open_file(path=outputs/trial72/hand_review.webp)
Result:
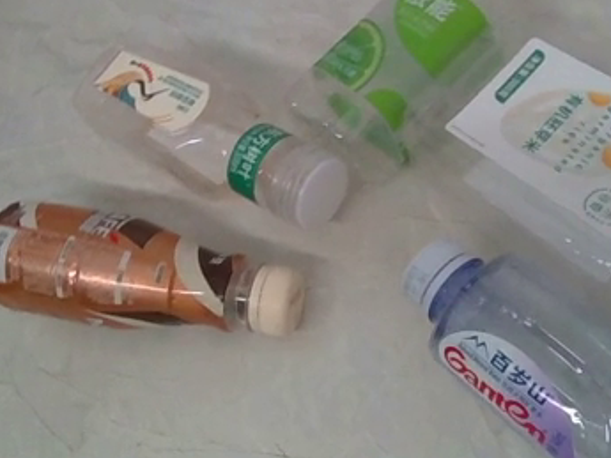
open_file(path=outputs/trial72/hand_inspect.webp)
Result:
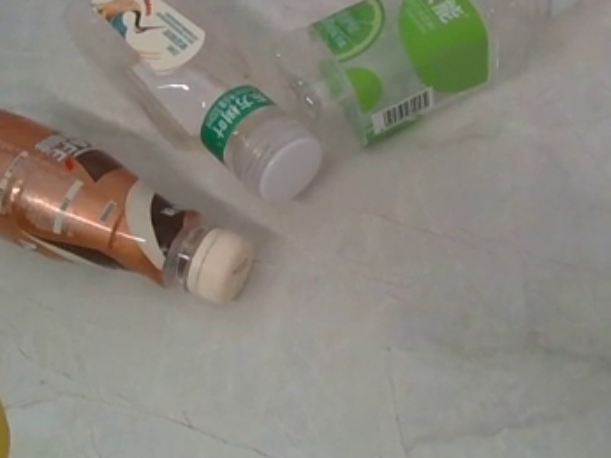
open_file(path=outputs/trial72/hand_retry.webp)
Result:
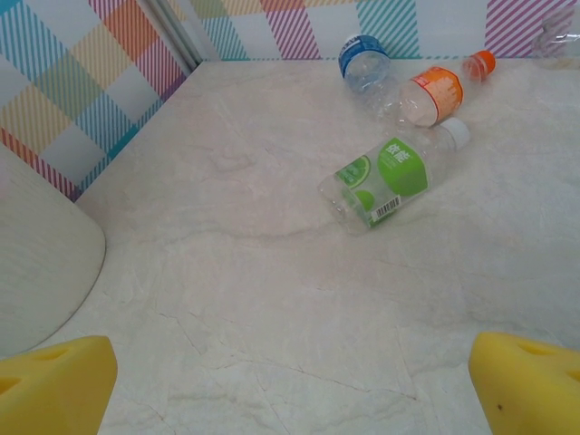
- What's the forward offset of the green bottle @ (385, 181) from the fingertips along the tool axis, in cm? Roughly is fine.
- Close to 25 cm.
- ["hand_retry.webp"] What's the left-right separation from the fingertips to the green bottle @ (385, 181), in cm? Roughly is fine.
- Just about 9 cm right.
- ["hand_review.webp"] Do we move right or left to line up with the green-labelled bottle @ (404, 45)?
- The answer is right.
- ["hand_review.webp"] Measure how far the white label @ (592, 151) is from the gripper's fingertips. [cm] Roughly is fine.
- It measures 22 cm.
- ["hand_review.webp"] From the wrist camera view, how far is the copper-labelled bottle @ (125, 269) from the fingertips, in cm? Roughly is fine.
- 25 cm away.
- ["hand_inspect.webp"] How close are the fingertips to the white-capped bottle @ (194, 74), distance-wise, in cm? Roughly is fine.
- roughly 27 cm
